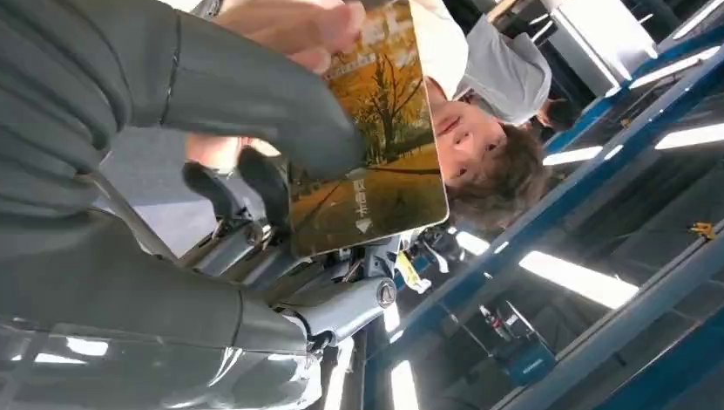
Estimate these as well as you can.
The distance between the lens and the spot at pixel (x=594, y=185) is 3.5 meters.
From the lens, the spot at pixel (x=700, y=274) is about 1.8 meters away.
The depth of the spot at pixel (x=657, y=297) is 1.9 meters.
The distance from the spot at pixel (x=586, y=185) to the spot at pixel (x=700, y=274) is 1.8 meters.
